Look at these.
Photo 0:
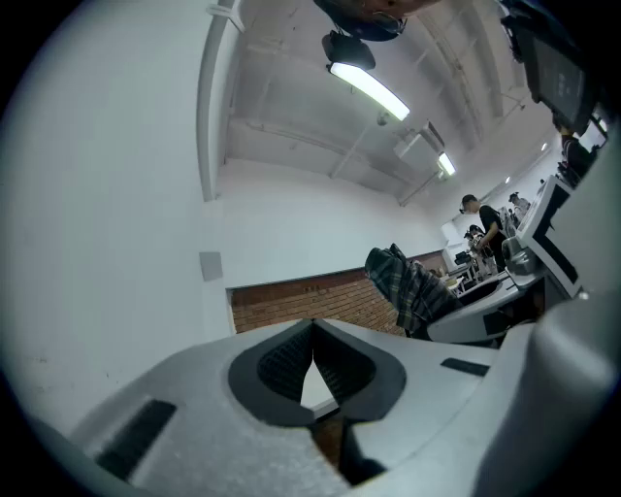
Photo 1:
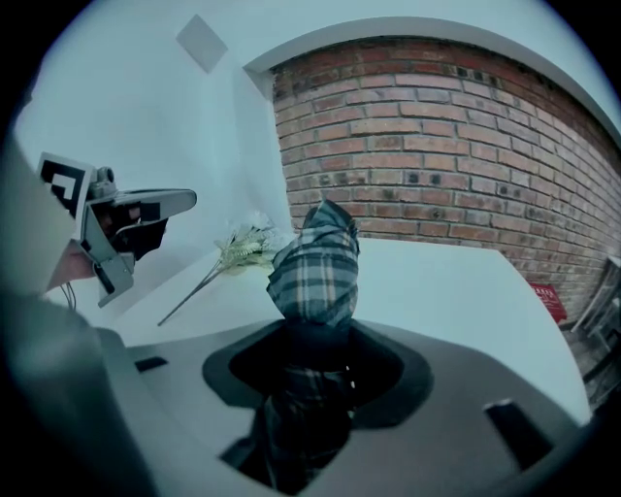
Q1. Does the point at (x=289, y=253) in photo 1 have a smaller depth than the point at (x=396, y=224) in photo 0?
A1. yes

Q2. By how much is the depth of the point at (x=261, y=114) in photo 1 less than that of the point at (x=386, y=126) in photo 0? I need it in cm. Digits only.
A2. 138

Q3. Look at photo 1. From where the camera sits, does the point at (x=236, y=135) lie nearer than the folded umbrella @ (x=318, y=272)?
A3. no

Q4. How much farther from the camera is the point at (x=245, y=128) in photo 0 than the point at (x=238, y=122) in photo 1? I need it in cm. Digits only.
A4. 108

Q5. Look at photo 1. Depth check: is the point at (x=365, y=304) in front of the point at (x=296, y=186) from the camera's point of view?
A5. yes

